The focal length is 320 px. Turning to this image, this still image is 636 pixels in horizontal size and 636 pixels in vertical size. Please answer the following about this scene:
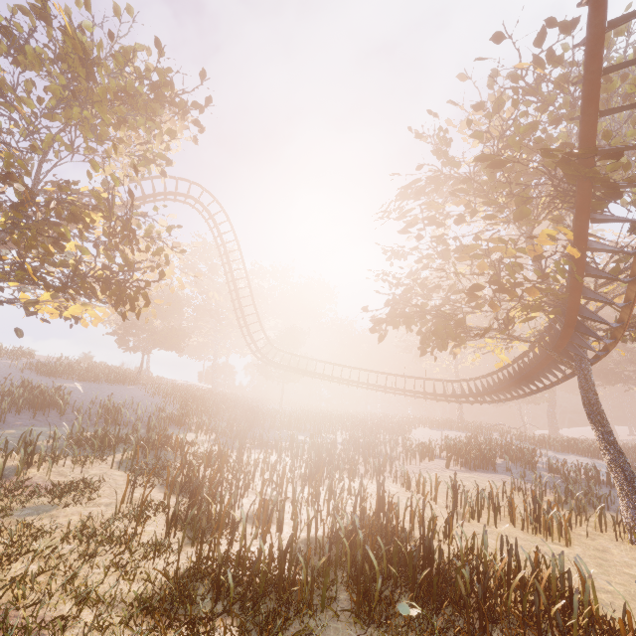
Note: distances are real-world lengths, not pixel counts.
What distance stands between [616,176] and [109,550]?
2220cm

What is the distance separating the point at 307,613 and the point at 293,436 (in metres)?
11.8

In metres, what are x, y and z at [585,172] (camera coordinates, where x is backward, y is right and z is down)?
(-8.29, 6.98, -3.79)

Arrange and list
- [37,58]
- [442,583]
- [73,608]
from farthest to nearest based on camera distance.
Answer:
[37,58]
[442,583]
[73,608]

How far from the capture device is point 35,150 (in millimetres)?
7625

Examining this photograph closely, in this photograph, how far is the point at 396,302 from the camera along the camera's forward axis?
1538cm

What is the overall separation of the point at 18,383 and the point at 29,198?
24.9 metres

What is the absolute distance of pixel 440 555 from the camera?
7.03m

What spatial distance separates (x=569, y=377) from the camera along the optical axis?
15.1 m

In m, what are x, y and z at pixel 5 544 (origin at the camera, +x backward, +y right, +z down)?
(-6.71, -6.59, 4.77)

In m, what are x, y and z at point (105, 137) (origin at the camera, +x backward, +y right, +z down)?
(-12.01, -8.01, -6.81)

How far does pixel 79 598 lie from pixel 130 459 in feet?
30.3

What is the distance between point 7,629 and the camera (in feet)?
15.5

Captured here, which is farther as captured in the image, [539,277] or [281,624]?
[539,277]

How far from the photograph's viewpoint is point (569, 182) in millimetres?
9086

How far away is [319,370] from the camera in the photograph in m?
71.4

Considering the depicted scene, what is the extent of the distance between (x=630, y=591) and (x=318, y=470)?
32.1 feet

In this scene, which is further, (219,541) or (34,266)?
(34,266)

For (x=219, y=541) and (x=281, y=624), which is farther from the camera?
(x=219, y=541)

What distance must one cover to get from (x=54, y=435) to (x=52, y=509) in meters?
6.32

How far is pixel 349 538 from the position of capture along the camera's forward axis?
8.20 metres

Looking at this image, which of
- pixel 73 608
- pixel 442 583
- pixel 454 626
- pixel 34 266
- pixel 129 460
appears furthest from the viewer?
pixel 129 460

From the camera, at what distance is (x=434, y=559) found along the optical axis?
297 inches
